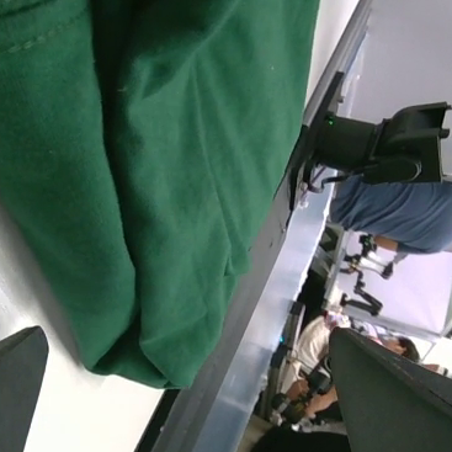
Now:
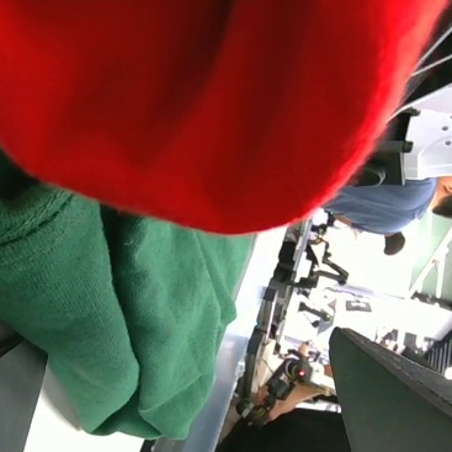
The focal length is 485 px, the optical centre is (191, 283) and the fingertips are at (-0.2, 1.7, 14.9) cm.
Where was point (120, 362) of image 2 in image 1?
[110, 246]
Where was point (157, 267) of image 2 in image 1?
[155, 145]
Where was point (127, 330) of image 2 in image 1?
[118, 206]
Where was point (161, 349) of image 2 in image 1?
[160, 251]
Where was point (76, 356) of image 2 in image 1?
[64, 229]
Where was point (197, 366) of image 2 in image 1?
[203, 298]
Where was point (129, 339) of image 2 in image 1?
[122, 221]
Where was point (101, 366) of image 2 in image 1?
[90, 246]
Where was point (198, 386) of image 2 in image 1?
[205, 326]
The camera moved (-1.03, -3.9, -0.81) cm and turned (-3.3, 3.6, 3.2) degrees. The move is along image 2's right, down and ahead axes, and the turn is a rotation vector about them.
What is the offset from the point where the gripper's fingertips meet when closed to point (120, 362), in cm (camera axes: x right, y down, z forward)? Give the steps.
Same point in image 1: (110, 246)
Lens distortion: small
With the camera's turn undone = (110, 246) rotated by (3.3, -3.6, -3.2) degrees = (75, 223)
Shift in y = 223 - 362 = -139 px
Pixels from centre = 223 - 283 = -60 px
Depth = (focal length * move down - pixels from centre * move ahead) / shift = (485 * (-3.9) - (-60) * (-0.81)) / (-139) = (-1891.5 - 48.6) / (-139) = -1940.1 / (-139) = 14.0 cm
Right of the camera = (x - centre x) * depth / focal length = (120 - 191) * 14.0 / 485 = -2.0 cm
Down from the camera = (y - centre y) * depth / focal length = (362 - 283) * 14.0 / 485 = 2.3 cm
From the fingertips = (right, down, depth) - fingertips = (-2.0, 2.3, 14.0) - (-0.2, 1.7, 14.9) = (-1.8, 0.6, -0.9) cm
Between the fingers? yes
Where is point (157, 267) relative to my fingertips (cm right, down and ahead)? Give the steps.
Same point in image 1: (155, 145)
Lens distortion: small
With the camera's turn undone = (155, 145) rotated by (3.3, -3.6, -3.2) degrees = (115, 116)
Shift in y = 116 - 267 = -151 px
Pixels from centre = 116 - 283 = -167 px
Depth = (focal length * move down - pixels from centre * move ahead) / shift = (485 * (-3.9) - (-167) * (-0.81)) / (-151) = (-1891.5 - 135.27) / (-151) = -2026.77 / (-151) = 13.4 cm
Right of the camera = (x - centre x) * depth / focal length = (157 - 191) * 13.4 / 485 = -0.9 cm
Down from the camera = (y - centre y) * depth / focal length = (267 - 283) * 13.4 / 485 = -0.4 cm
From the fingertips = (right, down, depth) - fingertips = (-0.9, -0.4, 13.4) - (-0.2, 1.7, 14.9) = (-0.7, -2.1, -1.5) cm
Between the fingers? no
